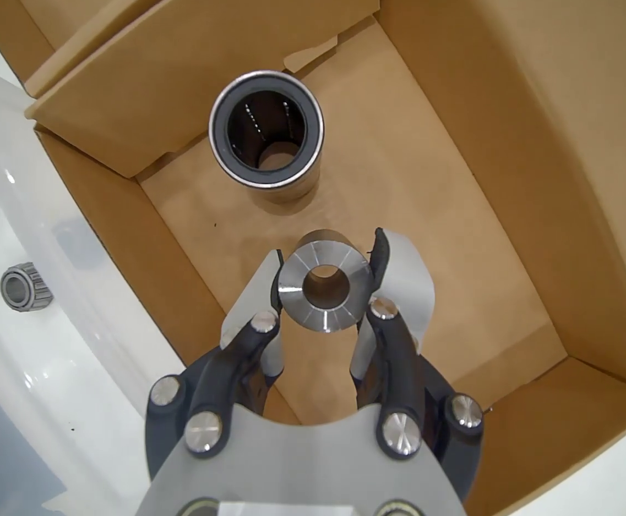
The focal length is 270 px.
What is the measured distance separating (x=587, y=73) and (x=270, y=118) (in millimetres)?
139

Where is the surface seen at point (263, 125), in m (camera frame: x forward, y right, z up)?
(0.143, -0.028, 0.073)

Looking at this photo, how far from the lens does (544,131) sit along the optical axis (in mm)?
107

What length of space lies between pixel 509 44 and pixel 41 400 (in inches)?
15.49

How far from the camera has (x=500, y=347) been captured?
0.186 metres

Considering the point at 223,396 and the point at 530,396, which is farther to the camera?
the point at 530,396

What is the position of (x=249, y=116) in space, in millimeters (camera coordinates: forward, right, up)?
(125, -32, 68)

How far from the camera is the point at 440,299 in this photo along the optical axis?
0.185 m

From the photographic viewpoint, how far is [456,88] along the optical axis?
13.4cm

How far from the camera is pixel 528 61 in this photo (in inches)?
3.88

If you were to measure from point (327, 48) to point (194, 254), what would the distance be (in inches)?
6.53

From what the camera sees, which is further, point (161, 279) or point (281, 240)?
point (281, 240)

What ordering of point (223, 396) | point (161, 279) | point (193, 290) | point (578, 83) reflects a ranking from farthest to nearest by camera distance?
point (193, 290)
point (161, 279)
point (578, 83)
point (223, 396)

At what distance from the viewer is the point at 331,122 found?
0.173m

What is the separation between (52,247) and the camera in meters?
0.098

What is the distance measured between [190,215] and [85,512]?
29.8cm

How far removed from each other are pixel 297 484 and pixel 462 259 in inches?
6.75

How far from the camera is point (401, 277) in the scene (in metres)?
0.097

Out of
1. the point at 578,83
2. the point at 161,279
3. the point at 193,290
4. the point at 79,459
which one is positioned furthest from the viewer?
the point at 79,459

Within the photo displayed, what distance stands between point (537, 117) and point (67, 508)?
0.461 m

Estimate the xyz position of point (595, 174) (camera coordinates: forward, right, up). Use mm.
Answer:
(102, 121, 36)

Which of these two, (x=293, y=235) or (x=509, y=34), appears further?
(x=293, y=235)

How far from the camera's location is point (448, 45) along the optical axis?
0.401 feet
